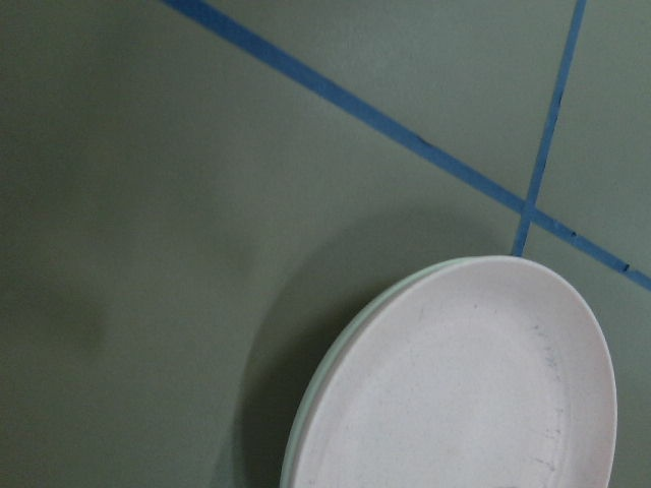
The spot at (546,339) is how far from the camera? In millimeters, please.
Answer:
Its depth is about 289mm.
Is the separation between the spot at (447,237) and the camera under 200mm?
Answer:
No
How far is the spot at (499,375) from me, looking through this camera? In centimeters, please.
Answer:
Maybe 28.1cm.
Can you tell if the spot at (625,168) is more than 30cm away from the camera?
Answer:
Yes
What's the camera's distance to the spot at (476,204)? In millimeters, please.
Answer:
Its depth is about 287mm.
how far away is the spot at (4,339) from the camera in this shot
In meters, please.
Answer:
Roughly 0.179m.
